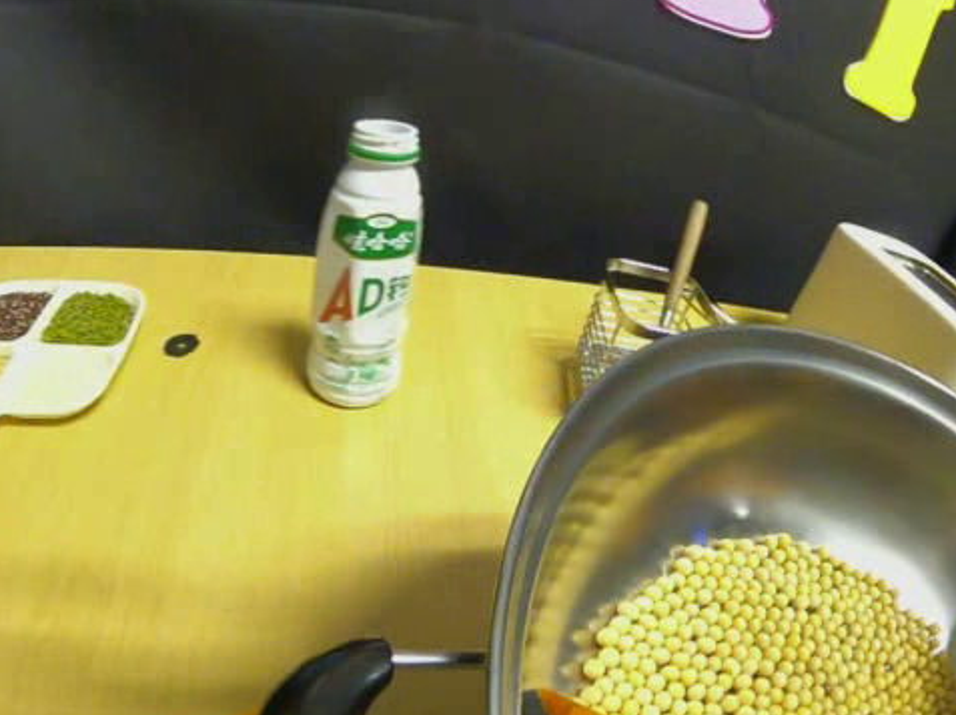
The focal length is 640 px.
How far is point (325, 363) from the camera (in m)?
0.418
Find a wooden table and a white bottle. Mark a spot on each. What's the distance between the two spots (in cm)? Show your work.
Wooden table: pixel (31, 581), depth ~ 28.8 cm
White bottle: pixel (367, 259), depth ~ 35.7 cm
Gap in the image plane ~ 26.9 cm
Depth gap = 35.7 - 28.8 = 6.9 cm
Distance = sqrt(gap in the image plane**2 + depth gap**2) = sqrt(26.9**2 + 6.9**2) = 27.8 cm
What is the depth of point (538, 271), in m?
0.720
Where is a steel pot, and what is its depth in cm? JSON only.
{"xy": [734, 461], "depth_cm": 22.3}
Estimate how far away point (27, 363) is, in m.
0.391
